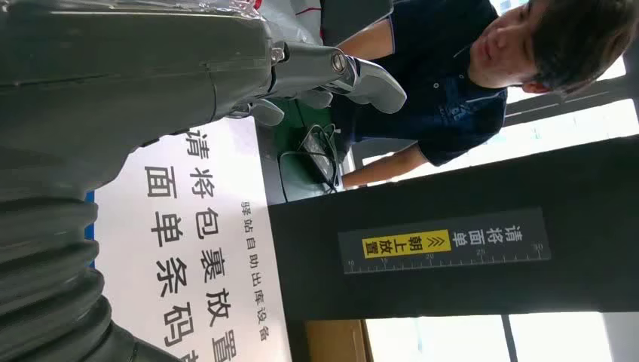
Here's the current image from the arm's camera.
What is the true 3D distance from the spot at pixel (557, 163) to the spot at pixel (527, 262)? -> about 9.7 cm
What is the true 3D distance from the spot at pixel (393, 294) to the spot at pixel (554, 218)? -> about 17.6 cm
What is the true 3D distance from the spot at pixel (478, 278) to the spot at pixel (334, 347)? -> about 23.3 cm
